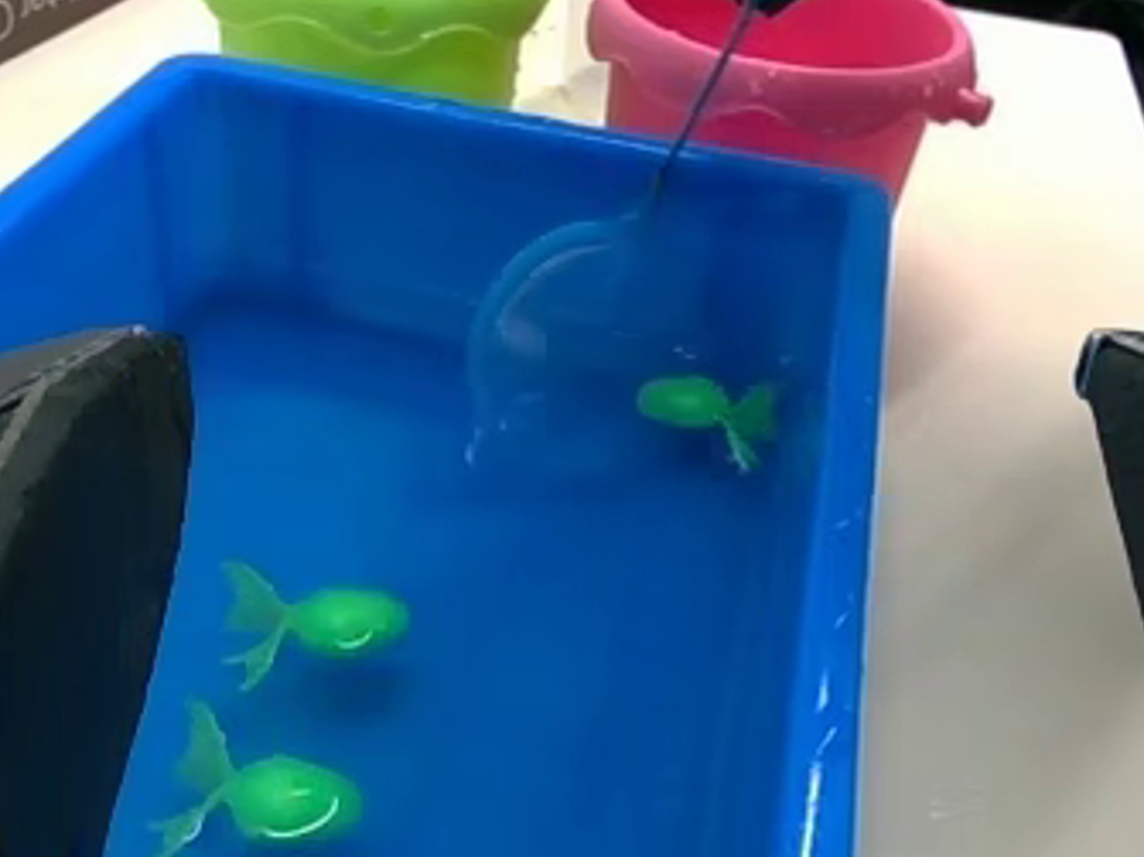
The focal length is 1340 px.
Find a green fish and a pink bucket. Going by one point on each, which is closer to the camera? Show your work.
Green fish: at (346, 619), depth ≈ 27.2 cm
Pink bucket: at (831, 83), depth ≈ 32.9 cm
Compare the depths: 27.2 < 32.9
Closer to the camera: green fish
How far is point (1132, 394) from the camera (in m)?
0.093
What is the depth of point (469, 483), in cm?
32.1
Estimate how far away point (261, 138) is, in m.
0.346
